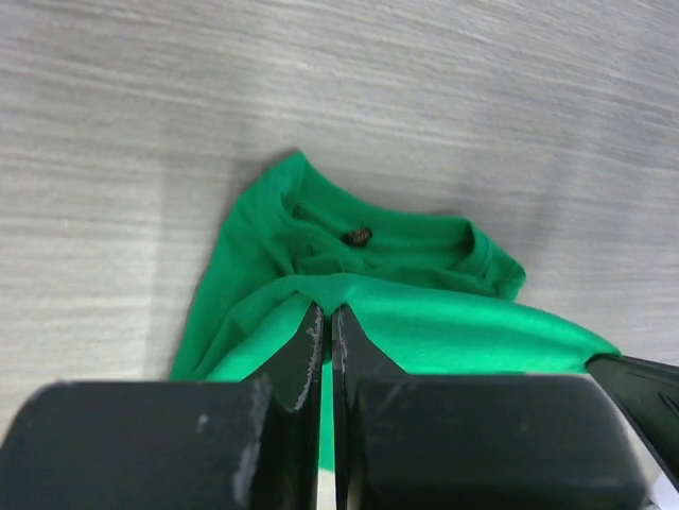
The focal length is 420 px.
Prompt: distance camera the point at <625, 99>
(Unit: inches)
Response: 12.0 inches

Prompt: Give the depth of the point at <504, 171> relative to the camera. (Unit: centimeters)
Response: 28.9 centimeters

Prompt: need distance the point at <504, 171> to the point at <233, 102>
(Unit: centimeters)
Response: 18.7 centimeters

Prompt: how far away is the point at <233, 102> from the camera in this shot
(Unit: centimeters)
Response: 20.9 centimeters

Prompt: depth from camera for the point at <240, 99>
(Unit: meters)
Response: 0.210 meters

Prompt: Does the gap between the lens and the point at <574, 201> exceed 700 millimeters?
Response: no

